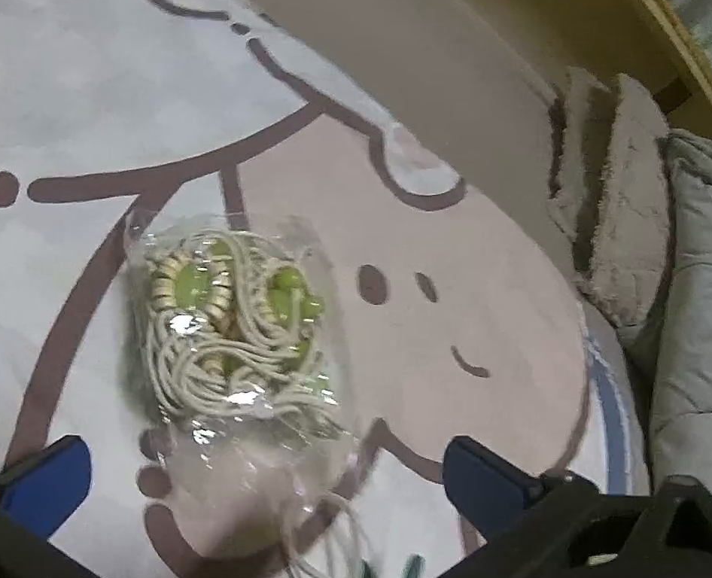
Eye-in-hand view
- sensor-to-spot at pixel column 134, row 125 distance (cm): 23.5
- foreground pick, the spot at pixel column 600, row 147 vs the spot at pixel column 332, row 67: spot at pixel column 332, row 67
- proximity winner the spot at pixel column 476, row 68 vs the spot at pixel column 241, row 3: spot at pixel column 241, row 3
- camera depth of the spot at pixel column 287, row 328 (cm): 20.1
